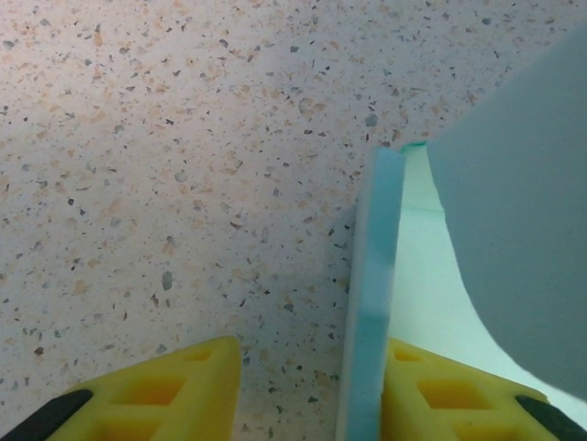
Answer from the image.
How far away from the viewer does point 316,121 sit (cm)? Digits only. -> 12.3
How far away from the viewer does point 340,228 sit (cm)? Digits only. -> 11.4
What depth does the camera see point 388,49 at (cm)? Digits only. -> 13.0
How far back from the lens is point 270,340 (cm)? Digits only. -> 10.6
